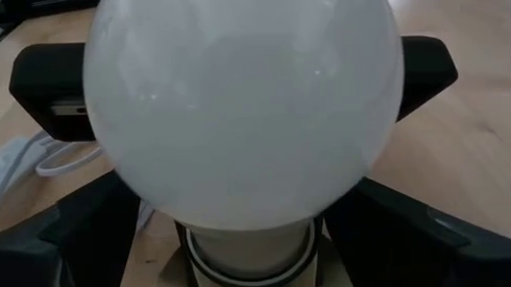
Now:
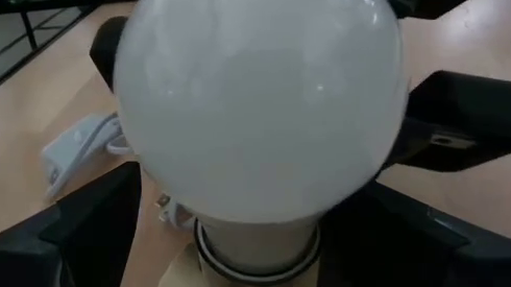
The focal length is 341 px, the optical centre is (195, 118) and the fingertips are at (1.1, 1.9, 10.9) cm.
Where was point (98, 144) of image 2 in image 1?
[24, 168]
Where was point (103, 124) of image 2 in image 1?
[28, 146]
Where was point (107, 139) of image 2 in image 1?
[35, 161]
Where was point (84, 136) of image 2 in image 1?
[8, 161]
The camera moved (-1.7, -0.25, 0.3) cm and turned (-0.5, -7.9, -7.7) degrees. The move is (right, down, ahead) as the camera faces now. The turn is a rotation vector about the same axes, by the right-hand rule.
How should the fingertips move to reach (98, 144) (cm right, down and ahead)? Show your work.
Same point in image 1: (24, 168)
Lens distortion: small, but there's too little parallax to triangulate reliably
Depth by eye ≈ 26.1 cm
Right of the camera = (x − centre x) × depth / focal length = (98 − 195) × 26.1 / 341 = -7.4 cm
Down from the camera = (y − centre y) × depth / focal length = (144 − 118) × 26.1 / 341 = 2.0 cm
From the fingertips = (right, down, depth) − fingertips = (-7.4, 2.0, 26.1) − (1.1, 1.9, 10.9) = (-8.5, 0.1, 15.2) cm
Is that point where the fingertips would close? no
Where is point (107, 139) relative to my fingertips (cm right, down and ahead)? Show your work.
Same point in image 1: (35, 161)
Lens distortion: small, but there's too little parallax to triangulate reliably
Depth by eye ≈ 27.0 cm
Right of the camera = (x − centre x) × depth / focal length = (107 − 195) × 27.0 / 341 = -7.0 cm
Down from the camera = (y − centre y) × depth / focal length = (139 − 118) × 27.0 / 341 = 1.7 cm
From the fingertips = (right, down, depth) − fingertips = (-7.0, 1.7, 27.0) − (1.1, 1.9, 10.9) = (-8.1, -0.2, 16.1) cm
Is that point where the fingertips would close? no
